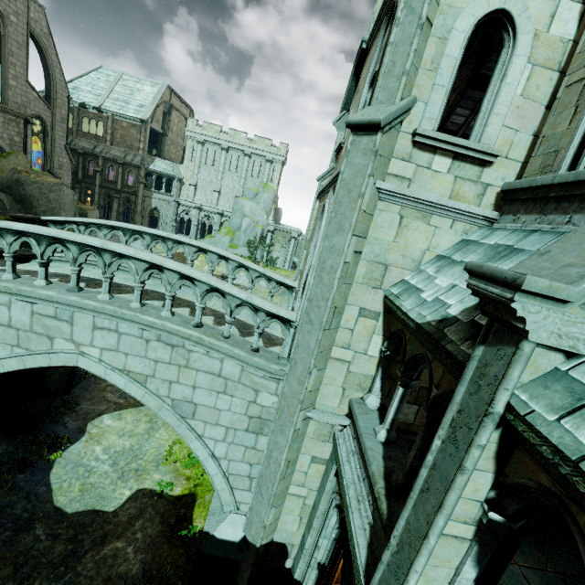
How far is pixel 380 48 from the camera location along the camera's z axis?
7.61 metres

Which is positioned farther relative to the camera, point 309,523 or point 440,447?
point 309,523

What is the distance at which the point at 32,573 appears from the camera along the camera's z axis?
7129mm

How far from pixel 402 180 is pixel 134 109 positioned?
4476 centimetres

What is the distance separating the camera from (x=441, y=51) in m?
4.67

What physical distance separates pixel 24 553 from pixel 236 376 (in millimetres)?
7330

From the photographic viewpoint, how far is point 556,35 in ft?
15.1

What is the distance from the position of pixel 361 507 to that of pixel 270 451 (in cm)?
244

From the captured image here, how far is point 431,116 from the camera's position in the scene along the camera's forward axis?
4.88 meters

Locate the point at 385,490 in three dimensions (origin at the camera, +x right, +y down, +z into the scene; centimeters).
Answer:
(129, 275, 406)

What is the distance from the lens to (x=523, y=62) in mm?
4672

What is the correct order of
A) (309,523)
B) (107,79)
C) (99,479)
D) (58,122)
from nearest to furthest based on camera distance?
(309,523)
(99,479)
(58,122)
(107,79)

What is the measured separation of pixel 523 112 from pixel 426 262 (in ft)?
9.32

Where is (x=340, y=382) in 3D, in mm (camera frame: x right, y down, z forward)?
(1014, 1903, 6184)

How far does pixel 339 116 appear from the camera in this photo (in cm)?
1139

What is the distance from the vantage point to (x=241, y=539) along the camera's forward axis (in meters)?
7.04

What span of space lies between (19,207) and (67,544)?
12844 mm

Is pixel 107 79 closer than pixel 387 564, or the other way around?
pixel 387 564

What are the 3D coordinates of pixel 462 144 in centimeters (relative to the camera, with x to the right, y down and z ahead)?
(280, -244, 483)

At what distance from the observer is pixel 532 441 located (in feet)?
6.91

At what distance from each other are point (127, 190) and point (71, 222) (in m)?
34.8

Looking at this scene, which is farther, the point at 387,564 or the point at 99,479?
the point at 99,479

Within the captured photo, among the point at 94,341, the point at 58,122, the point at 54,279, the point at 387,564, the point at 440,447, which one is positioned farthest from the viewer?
the point at 58,122
